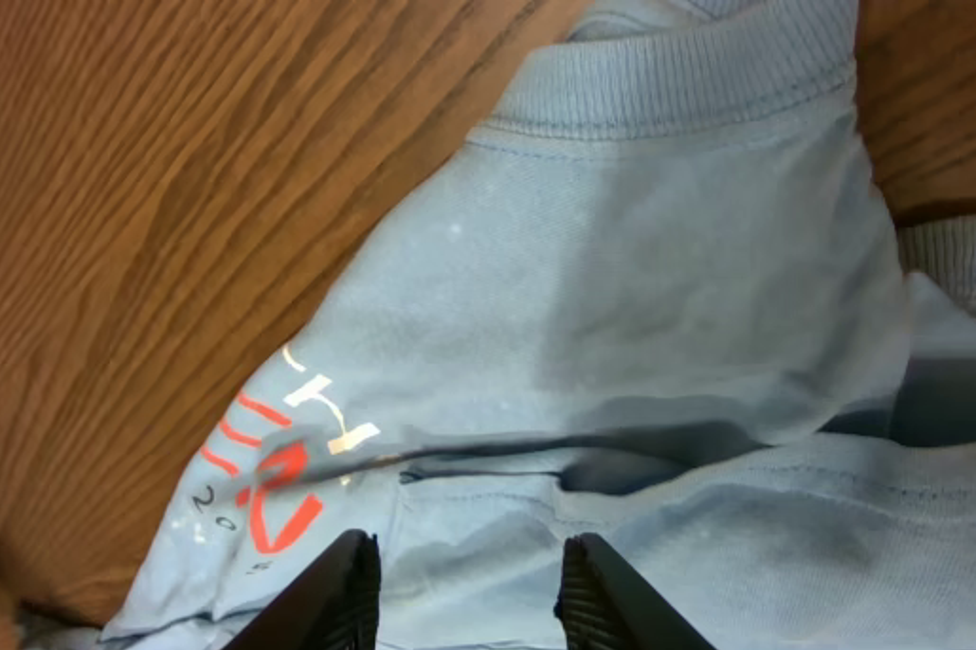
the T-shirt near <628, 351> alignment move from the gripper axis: 4.0 cm right, 0.3 cm up
